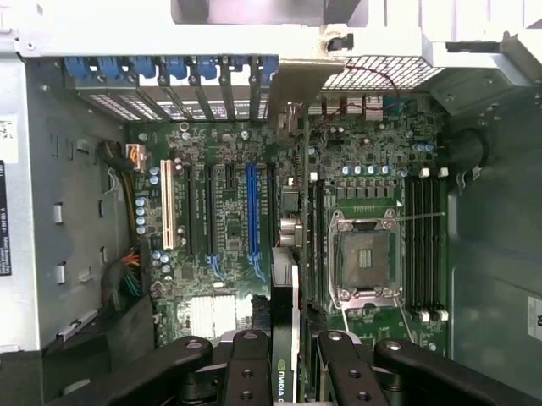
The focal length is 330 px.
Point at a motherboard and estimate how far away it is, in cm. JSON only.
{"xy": [221, 196], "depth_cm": 33.5}
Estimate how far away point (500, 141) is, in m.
0.274
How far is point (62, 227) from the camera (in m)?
0.214
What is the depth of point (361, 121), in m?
0.341
